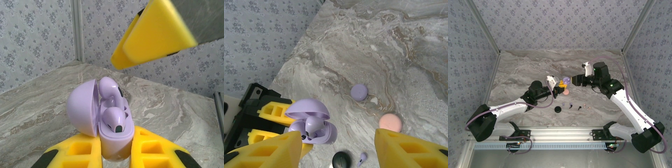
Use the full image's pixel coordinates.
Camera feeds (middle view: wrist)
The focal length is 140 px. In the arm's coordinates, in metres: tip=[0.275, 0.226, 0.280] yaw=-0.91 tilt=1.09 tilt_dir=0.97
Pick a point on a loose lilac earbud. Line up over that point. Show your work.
Loose lilac earbud: at (362, 158)
Where the gripper would land: (400, 156)
Gap right in the image ≈ -0.083 m
Gap up in the image ≈ -0.001 m
Image right, in the arm's axes = (cos(yaw), sin(yaw)) = (cos(-0.91), sin(-0.91)) = (0.614, -0.790)
Image up, in the arm's axes = (-sin(yaw), cos(yaw)) = (0.790, 0.614)
Move = gap right × image right + gap up × image up = -0.083 × (0.614, -0.790) + (-0.001) × (0.790, 0.614) = (-0.052, 0.065) m
Goal = tip + move = (0.275, 0.226) + (-0.052, 0.065) = (0.223, 0.291) m
Length of the move = √((-0.052)² + 0.065²) = 0.083 m
Lined up already (within 0.02 m)? 0.083 ≥ 0.02, so no
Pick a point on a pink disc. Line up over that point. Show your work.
Pink disc: at (390, 123)
Where the gripper would land: (400, 156)
Gap right in the image ≈ -0.003 m
Gap up in the image ≈ 0.067 m
Image right, in the arm's axes = (cos(yaw), sin(yaw)) = (cos(-0.91), sin(-0.91)) = (0.614, -0.790)
Image up, in the arm's axes = (-sin(yaw), cos(yaw)) = (0.790, 0.614)
Move = gap right × image right + gap up × image up = -0.003 × (0.614, -0.790) + 0.067 × (0.790, 0.614) = (0.051, 0.044) m
Goal = tip + move = (0.275, 0.226) + (0.051, 0.044) = (0.326, 0.270) m
Length of the move = √(0.051² + 0.044²) = 0.067 m
Lined up already (within 0.02 m)? 0.067 ≥ 0.02, so no
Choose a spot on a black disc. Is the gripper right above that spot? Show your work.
Black disc: at (341, 161)
Where the gripper would land: (400, 156)
Gap right in the image ≈ -0.132 m
Gap up in the image ≈ -0.007 m
Image right, in the arm's axes = (cos(yaw), sin(yaw)) = (cos(-0.91), sin(-0.91)) = (0.614, -0.790)
Image up, in the arm's axes = (-sin(yaw), cos(yaw)) = (0.790, 0.614)
Move = gap right × image right + gap up × image up = -0.132 × (0.614, -0.790) + (-0.007) × (0.790, 0.614) = (-0.087, 0.100) m
Goal = tip + move = (0.275, 0.226) + (-0.087, 0.100) = (0.188, 0.326) m
Length of the move = √((-0.087)² + 0.100²) = 0.133 m
Lined up (within 0.02 m)? 0.133 ≥ 0.02, so no
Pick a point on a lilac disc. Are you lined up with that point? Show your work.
Lilac disc: at (359, 92)
Where the gripper would land: (400, 156)
Gap right in the image ≈ -0.066 m
Gap up in the image ≈ 0.159 m
Image right, in the arm's axes = (cos(yaw), sin(yaw)) = (cos(-0.91), sin(-0.91)) = (0.614, -0.790)
Image up, in the arm's axes = (-sin(yaw), cos(yaw)) = (0.790, 0.614)
Move = gap right × image right + gap up × image up = -0.066 × (0.614, -0.790) + 0.159 × (0.790, 0.614) = (0.085, 0.150) m
Goal = tip + move = (0.275, 0.226) + (0.085, 0.150) = (0.360, 0.376) m
Length of the move = √(0.085² + 0.150²) = 0.172 m
Lined up (within 0.02 m)? 0.172 ≥ 0.02, so no
